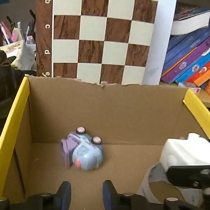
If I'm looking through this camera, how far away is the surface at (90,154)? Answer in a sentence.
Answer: The camera sees the surface at (90,154) at a depth of 261 mm.
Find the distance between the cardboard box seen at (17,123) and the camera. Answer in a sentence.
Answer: In camera coordinates, the cardboard box seen at (17,123) has a depth of 194 mm.
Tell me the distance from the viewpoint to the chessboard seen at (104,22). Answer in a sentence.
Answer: The distance from the camera to the chessboard seen at (104,22) is 233 mm.
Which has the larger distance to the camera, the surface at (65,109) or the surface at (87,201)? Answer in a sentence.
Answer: Depth comparison of the surface at (65,109) and the surface at (87,201): the farther is the surface at (65,109).
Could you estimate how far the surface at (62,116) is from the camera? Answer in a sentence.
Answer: The camera sees the surface at (62,116) at a depth of 286 mm.
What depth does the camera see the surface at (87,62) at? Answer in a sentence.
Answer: From the lens, the surface at (87,62) is about 257 mm away.
